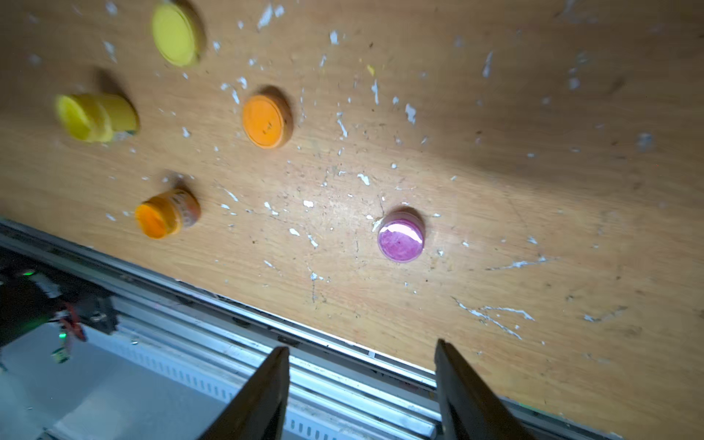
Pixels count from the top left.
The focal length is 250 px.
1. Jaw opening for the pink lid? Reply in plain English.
The pink lid measures 0.032 m across.
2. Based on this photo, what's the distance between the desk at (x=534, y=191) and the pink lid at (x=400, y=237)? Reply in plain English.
Taking depth into account, the desk and the pink lid are 0.084 m apart.
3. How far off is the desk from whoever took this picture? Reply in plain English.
The depth at the desk is 0.149 m.
